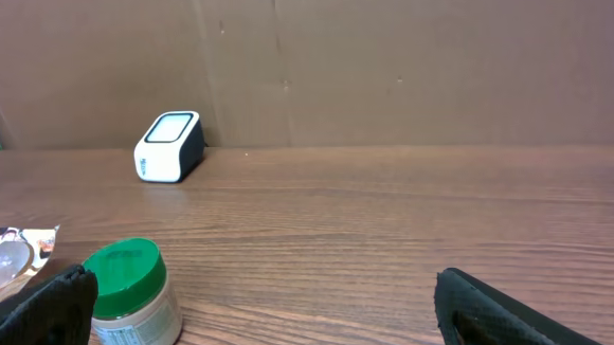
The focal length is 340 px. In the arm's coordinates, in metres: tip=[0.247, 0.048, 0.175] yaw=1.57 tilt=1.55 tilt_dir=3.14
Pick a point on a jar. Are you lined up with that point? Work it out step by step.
Jar: at (138, 312)
Where the gripper would land if lowered straight down: below the image
Offset right in the image ≈ -0.119 m
Offset up in the image ≈ 0.112 m
Image right, in the arm's axes = (cos(yaw), sin(yaw)) = (cos(1.57), sin(1.57)) = (0.001, 1.000)
Image up, in the arm's axes = (-sin(yaw), cos(yaw)) = (-1.000, 0.001)
Move = offset right * image right + offset up * image up = -0.119 * (0.001, 1.000) + 0.112 * (-1.000, 0.001) = (-0.112, -0.119) m
Target = tip + move = (0.247, 0.048) + (-0.112, -0.119) = (0.135, -0.071) m
Distance to move = sqrt((-0.112)^2 + (-0.119)^2) = 0.163 m
Lined up (within 0.02 m)? 0.163 >= 0.02, so no
